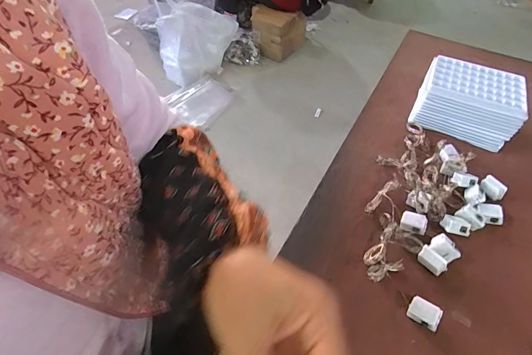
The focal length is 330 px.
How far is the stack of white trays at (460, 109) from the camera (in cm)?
48.2
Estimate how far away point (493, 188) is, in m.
0.40
